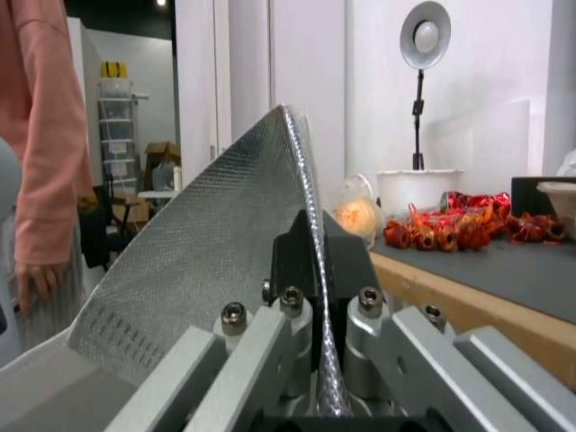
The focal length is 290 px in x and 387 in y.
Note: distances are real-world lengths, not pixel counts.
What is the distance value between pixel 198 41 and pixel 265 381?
49.74 inches

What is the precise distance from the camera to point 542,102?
749 millimetres

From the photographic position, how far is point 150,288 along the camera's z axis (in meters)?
0.175

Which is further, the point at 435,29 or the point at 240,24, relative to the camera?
the point at 240,24

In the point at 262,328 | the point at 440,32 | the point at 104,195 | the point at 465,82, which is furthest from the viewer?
the point at 104,195

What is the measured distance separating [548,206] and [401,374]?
803 mm

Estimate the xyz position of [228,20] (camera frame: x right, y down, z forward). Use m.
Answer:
(-0.235, -0.576, 1.121)

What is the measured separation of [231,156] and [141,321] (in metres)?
0.093

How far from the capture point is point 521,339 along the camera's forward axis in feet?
0.719

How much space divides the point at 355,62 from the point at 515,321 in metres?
1.408

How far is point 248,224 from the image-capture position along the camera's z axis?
0.173 m

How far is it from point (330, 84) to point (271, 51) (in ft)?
1.095

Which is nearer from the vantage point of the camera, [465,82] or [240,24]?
[465,82]

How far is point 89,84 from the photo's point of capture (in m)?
3.156

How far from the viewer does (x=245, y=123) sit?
1.250 metres

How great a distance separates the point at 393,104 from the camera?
4.090 feet

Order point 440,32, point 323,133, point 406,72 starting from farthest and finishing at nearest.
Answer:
point 323,133 > point 406,72 > point 440,32

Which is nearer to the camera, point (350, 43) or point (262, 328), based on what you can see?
point (262, 328)

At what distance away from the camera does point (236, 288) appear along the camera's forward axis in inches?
7.09

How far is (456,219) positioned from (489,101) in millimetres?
581

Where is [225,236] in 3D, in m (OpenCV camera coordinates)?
(-0.038, 0.008, 0.175)

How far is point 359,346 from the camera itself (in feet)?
0.302

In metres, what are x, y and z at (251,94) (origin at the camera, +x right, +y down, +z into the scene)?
(-0.164, -0.406, 1.265)
